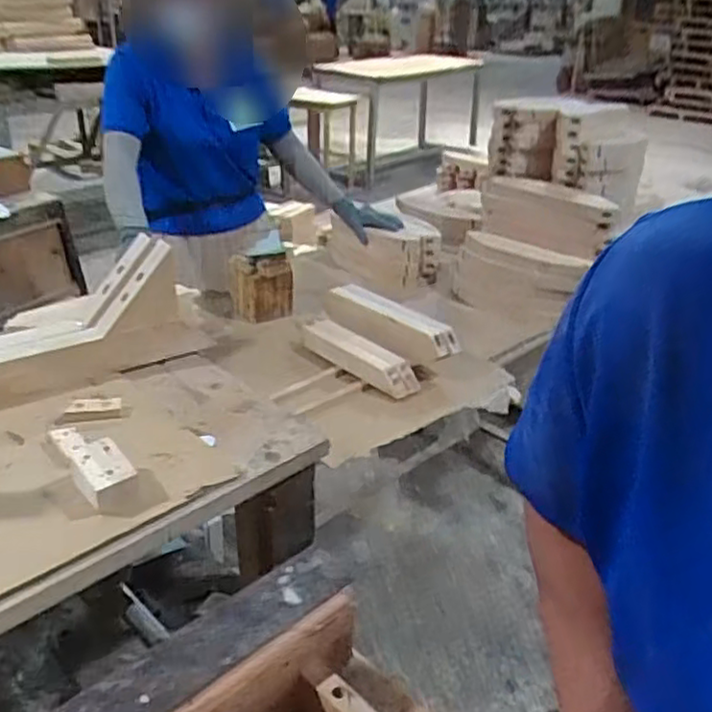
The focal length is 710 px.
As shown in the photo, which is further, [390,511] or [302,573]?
[390,511]

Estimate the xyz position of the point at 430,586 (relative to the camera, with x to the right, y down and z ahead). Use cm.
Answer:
(19.8, 61.3, 188.4)

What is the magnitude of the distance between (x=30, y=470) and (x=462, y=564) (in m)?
1.544

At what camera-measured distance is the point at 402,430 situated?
121.7cm

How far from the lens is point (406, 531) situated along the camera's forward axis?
2049mm

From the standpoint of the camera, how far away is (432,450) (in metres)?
2.092

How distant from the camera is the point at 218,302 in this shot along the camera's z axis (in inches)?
66.64

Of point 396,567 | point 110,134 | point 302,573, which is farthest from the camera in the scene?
point 396,567

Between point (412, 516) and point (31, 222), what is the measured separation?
5.854ft

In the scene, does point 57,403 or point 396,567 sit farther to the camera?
point 396,567

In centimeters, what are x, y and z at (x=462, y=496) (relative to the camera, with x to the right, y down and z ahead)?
(32.9, 43.2, 218.0)

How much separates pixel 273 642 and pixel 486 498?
1.725 meters

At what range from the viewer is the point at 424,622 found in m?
1.778

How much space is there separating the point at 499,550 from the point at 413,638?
1.319 feet

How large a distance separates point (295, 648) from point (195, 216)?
4.525ft

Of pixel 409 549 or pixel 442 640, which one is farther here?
pixel 409 549

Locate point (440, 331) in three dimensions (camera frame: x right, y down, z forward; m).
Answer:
(0.159, -0.046, 1.323)

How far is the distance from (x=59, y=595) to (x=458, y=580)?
1.537 m

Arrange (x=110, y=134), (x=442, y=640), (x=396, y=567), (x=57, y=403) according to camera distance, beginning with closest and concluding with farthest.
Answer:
(x=57, y=403), (x=110, y=134), (x=442, y=640), (x=396, y=567)

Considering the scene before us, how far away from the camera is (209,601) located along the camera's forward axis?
0.726 metres

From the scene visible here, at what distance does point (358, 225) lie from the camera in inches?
70.35

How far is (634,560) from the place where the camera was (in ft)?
1.007

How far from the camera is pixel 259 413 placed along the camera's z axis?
703 mm
